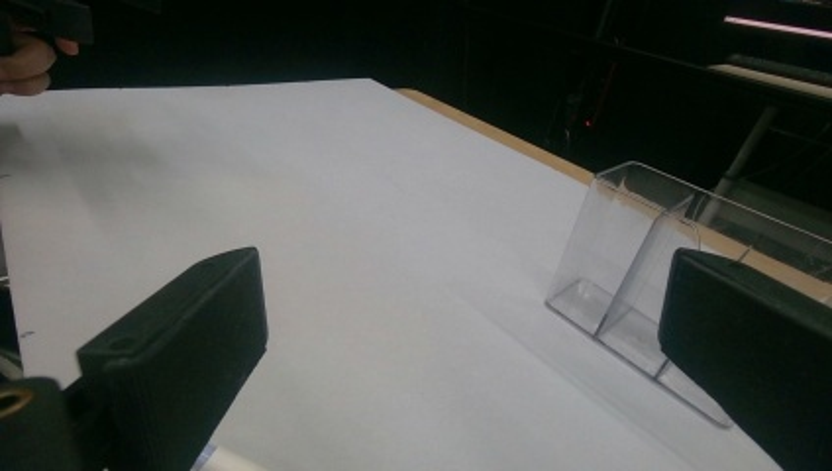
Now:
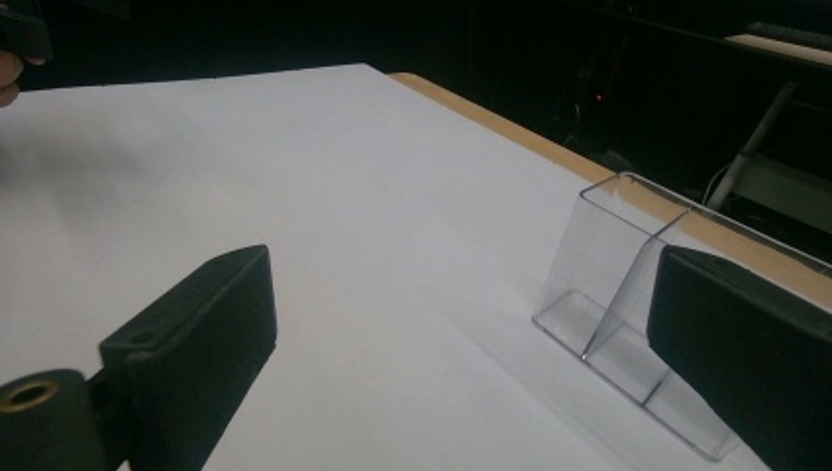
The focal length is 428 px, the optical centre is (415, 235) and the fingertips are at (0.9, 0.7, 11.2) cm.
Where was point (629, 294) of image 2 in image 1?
[634, 283]
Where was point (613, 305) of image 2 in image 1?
[620, 292]
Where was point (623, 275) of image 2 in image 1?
[627, 266]
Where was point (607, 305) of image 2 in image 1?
[614, 292]
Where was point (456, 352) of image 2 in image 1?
[474, 329]
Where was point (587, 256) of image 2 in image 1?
[594, 249]
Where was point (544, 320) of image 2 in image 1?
[556, 304]
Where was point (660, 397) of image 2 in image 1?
[670, 371]
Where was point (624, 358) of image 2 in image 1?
[634, 337]
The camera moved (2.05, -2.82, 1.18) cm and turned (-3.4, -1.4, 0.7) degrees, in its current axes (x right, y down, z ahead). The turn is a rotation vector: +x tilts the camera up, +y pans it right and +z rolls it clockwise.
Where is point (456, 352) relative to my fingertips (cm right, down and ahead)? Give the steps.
In image 1: (474, 329)
Lens distortion: small
With the camera's turn undone = (474, 329) rotated by (3.4, 1.4, -0.7) degrees = (485, 302)
Shift in y = 302 - 352 = -50 px
Pixels from centre = 302 - 235 = 67 px
Depth = (focal length · move down - pixels from centre · move ahead) / shift = (428 · (-2.82) - 67 · 1.18) / (-50) = (-1206.96 - 79.06) / (-50) = -1286.02 / (-50) = 25.7 cm
Right of the camera = (x - centre x) · depth / focal length = (456 - 415) · 25.7 / 428 = 2.5 cm
Down from the camera = (y - centre y) · depth / focal length = (352 - 235) · 25.7 / 428 = 7.0 cm
Offset = (right, down, depth) - fingertips = (2.5, 7.0, 25.7) - (0.9, 0.7, 11.2) = (1.6, 6.3, 14.5) cm
Between the fingers? no
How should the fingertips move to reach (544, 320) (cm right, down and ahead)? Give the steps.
In image 1: (556, 304)
Lens distortion: small
With the camera's turn undone = (556, 304) rotated by (3.4, 1.4, -0.7) degrees = (567, 277)
Shift in y = 277 - 320 = -43 px
Pixels from centre = 277 - 235 = 42 px
Depth = (focal length · move down - pixels from centre · move ahead) / shift = (428 · (-2.82) - 42 · 1.18) / (-43) = (-1206.96 - 49.56) / (-43) = -1256.52 / (-43) = 29.2 cm
Right of the camera = (x - centre x) · depth / focal length = (544 - 415) · 29.2 / 428 = 8.8 cm
Down from the camera = (y - centre y) · depth / focal length = (320 - 235) · 29.2 / 428 = 5.8 cm
Offset = (right, down, depth) - fingertips = (8.8, 5.8, 29.2) - (0.9, 0.7, 11.2) = (7.9, 5.1, 18.0) cm
Between the fingers? no
